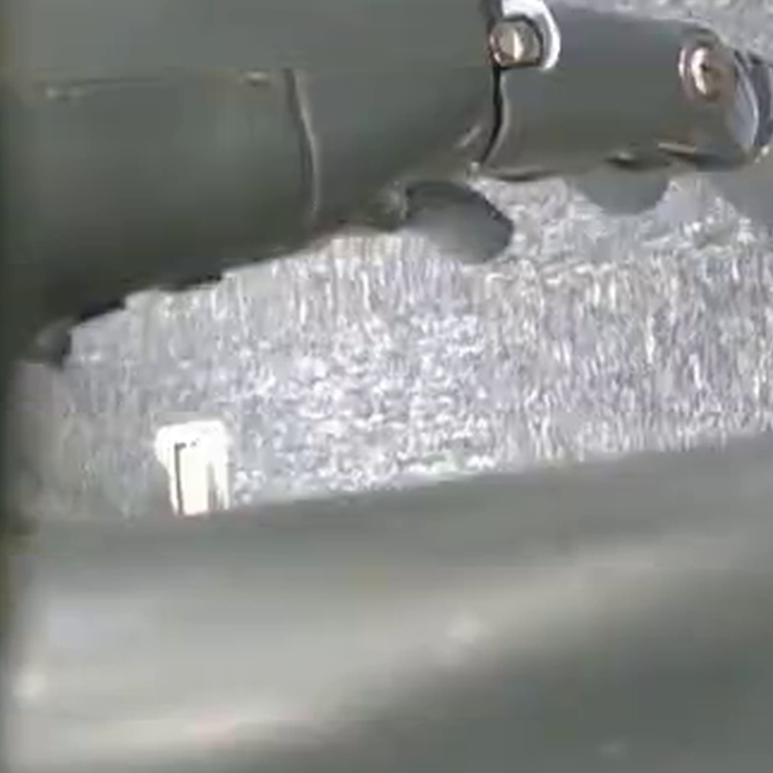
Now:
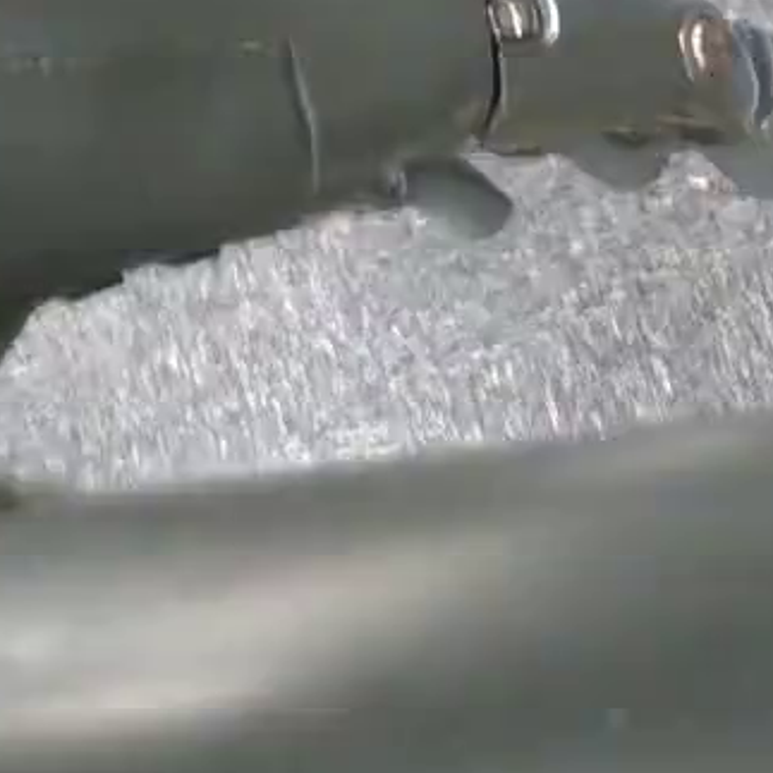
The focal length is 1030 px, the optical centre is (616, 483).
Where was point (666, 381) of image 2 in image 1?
out of view
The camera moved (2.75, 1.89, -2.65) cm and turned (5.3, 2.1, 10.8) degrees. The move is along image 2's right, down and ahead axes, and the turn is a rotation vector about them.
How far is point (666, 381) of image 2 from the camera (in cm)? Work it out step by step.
Same point in image 1: out of view, so can't triangulate
Depth: about 60.3 cm
